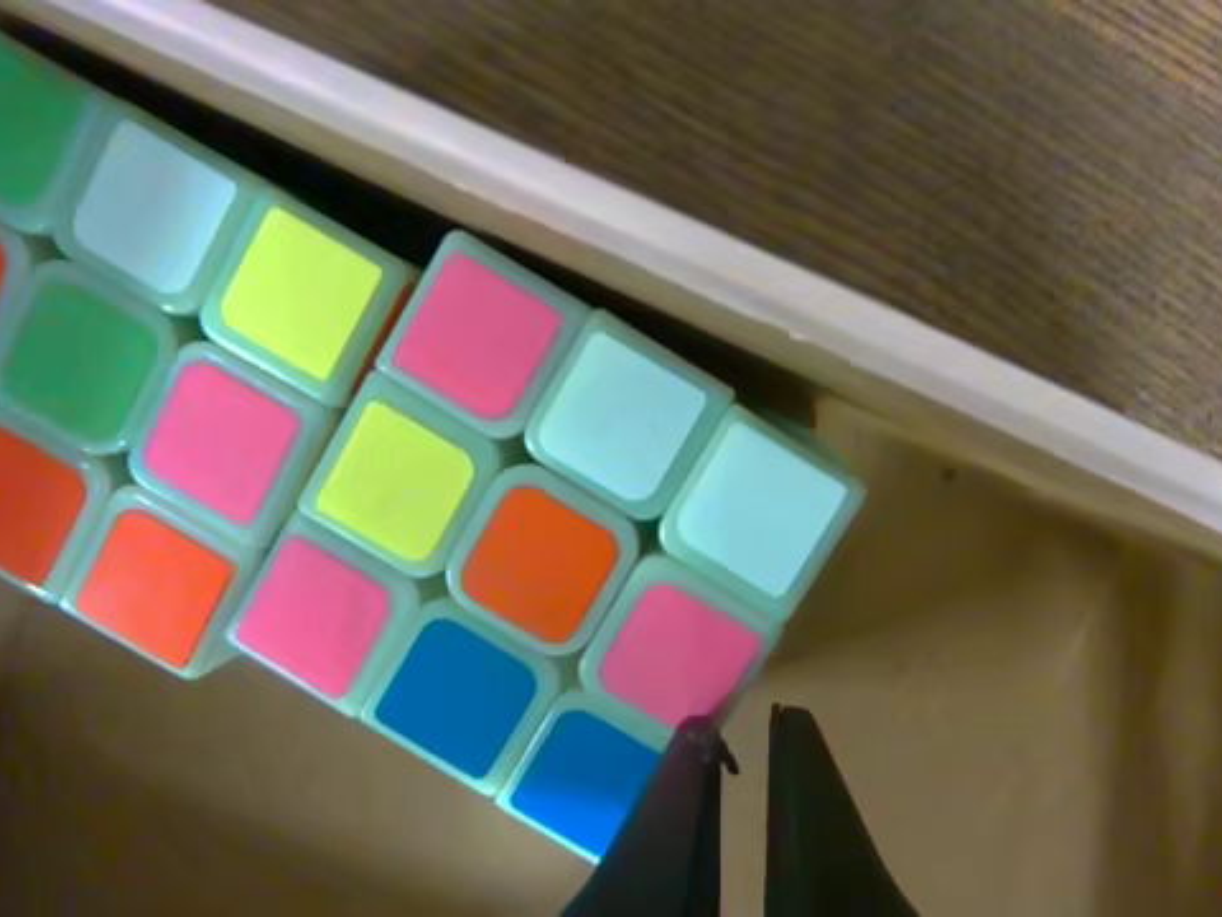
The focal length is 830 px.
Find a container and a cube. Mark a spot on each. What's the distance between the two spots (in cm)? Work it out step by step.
Container: at (232, 441), depth ~ 9.6 cm
Cube: at (622, 421), depth ~ 9.6 cm
Gap across the image ~ 4.6 cm
Depth gap = 9.6 - 9.6 = 0.0 cm
Straight-line distance = sqrt(gap across the image**2 + depth gap**2) = sqrt(4.6**2 + 0.0**2) = 4.6 cm
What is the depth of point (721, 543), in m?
0.097
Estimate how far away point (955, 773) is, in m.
0.156
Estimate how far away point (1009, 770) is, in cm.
15.6
